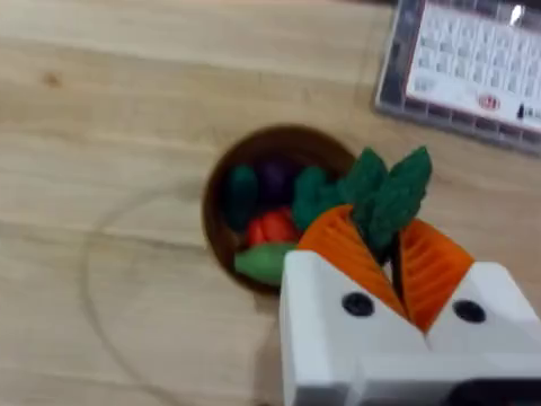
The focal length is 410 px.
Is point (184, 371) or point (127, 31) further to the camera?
point (127, 31)

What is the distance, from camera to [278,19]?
1.453ft

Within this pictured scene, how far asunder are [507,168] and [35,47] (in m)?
0.512

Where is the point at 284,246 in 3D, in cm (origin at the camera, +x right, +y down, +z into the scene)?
(1.1, 3.4, 31.9)

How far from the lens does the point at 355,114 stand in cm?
43.5

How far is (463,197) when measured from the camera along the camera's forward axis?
431mm

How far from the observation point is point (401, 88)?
0.404m

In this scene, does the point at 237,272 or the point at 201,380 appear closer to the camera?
the point at 237,272

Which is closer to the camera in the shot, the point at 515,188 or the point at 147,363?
the point at 147,363

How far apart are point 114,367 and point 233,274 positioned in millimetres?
172

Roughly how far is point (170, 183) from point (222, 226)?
0.282 feet

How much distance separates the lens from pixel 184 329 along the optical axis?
40.4 cm

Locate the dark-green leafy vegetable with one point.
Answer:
(384, 192)

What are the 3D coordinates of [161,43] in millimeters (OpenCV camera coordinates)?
(-115, -168, 435)

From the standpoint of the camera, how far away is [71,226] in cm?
41.0

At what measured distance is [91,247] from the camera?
16.10 inches

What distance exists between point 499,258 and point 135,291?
37.2cm

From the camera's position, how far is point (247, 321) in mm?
407

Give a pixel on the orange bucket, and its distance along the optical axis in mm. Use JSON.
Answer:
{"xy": [272, 209], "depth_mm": 374}
